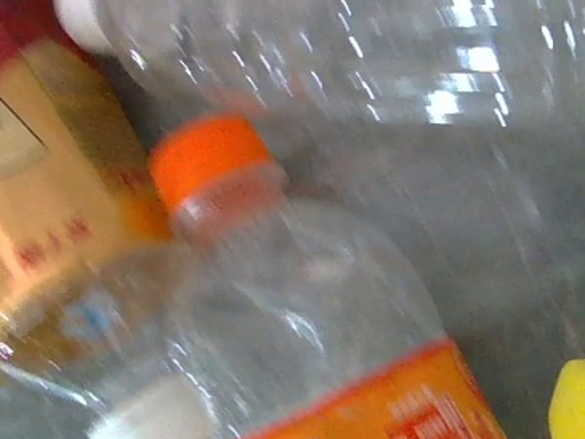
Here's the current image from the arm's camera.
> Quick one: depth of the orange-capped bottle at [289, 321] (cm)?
13.1 cm
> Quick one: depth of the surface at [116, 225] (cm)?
15.2 cm
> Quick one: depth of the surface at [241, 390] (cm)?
12.5 cm
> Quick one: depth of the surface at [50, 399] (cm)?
21.8 cm
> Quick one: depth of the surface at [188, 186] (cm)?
14.8 cm
